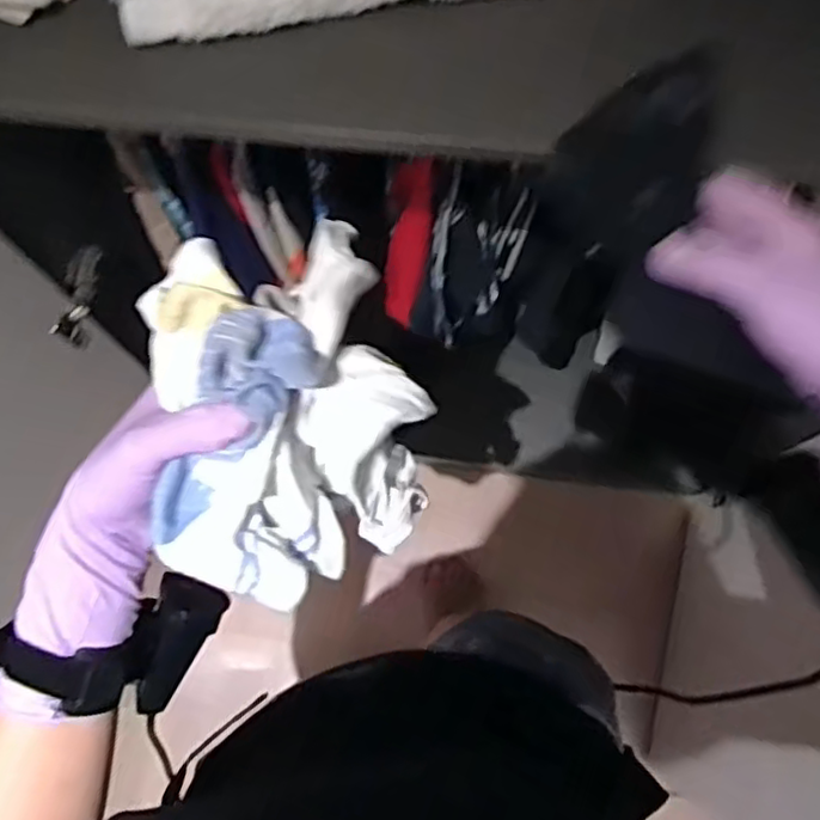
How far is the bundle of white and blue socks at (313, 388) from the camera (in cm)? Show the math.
Opposite edges: (326, 218), (326, 579)
Physical size ~ 16.8 cm
Apparent size = 579 - 218 = 361 px
Focal length ~ 760 px
Depth = focal length * physical size / apparent size = 760 * 16.8 / 361 = 35.4 cm
